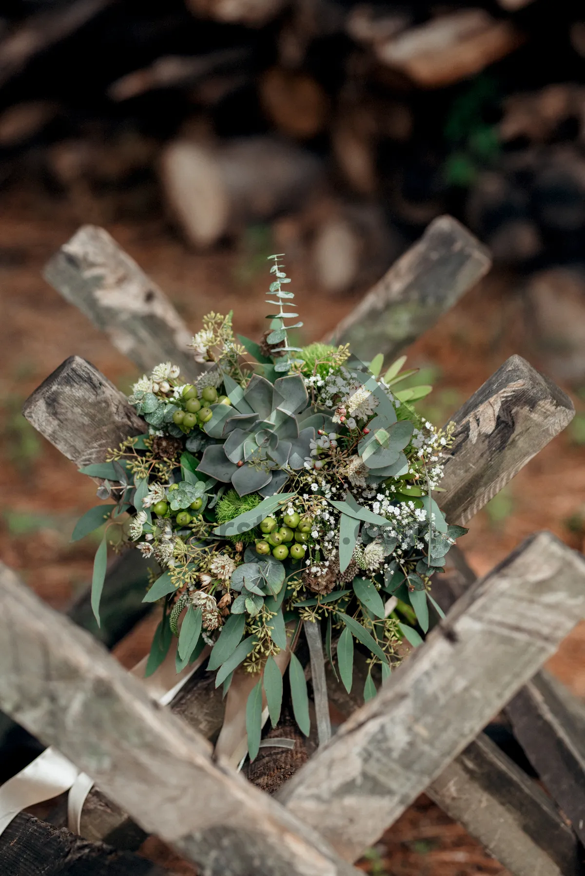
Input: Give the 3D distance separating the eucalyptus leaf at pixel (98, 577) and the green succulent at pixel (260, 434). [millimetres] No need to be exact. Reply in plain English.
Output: The Euclidean distance from the eucalyptus leaf at pixel (98, 577) to the green succulent at pixel (260, 434) measures 195 millimetres.
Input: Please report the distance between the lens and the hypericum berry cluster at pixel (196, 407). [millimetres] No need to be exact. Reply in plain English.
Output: Along the camera's viewing axis, the hypericum berry cluster at pixel (196, 407) is 802 millimetres out.
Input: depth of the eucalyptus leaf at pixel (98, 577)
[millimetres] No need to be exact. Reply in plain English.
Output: The distance between the lens and the eucalyptus leaf at pixel (98, 577) is 835 millimetres.
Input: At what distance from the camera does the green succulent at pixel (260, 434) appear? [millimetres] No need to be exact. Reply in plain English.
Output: The green succulent at pixel (260, 434) appears at a camera distance of 804 millimetres.
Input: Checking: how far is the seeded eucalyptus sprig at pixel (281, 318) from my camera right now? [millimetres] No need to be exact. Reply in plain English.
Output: The image puts the seeded eucalyptus sprig at pixel (281, 318) at a depth of 851 millimetres.
